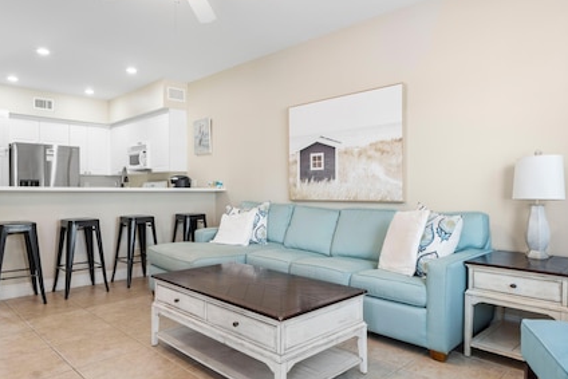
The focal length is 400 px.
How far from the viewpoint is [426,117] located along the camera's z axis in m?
3.37

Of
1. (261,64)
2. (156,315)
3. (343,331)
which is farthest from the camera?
(261,64)

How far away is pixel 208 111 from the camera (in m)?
5.68

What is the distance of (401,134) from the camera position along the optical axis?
11.5 ft

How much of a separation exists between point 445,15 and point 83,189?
3804 mm

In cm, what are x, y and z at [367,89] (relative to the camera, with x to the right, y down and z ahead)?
(78, -94, 377)

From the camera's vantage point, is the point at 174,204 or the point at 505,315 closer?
the point at 505,315

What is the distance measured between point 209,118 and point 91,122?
2756mm

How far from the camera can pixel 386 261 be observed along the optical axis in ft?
9.54

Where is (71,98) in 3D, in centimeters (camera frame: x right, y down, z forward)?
(-362, -156, 689)

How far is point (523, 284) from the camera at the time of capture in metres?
2.35

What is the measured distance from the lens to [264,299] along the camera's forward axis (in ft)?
7.01

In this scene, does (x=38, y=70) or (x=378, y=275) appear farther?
(x=38, y=70)

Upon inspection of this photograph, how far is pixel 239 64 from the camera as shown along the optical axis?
16.9ft

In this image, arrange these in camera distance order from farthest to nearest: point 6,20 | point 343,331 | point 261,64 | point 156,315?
point 261,64, point 6,20, point 156,315, point 343,331

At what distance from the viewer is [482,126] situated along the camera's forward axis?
306cm

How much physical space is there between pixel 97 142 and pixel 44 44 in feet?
9.58

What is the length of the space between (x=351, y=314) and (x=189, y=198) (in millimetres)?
3470

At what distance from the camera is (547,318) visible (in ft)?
9.06

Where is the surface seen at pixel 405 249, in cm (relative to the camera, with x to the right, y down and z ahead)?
(85, 42, 282)

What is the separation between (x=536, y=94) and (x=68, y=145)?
677 centimetres

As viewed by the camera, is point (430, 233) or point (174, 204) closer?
point (430, 233)

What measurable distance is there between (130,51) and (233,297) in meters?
3.65
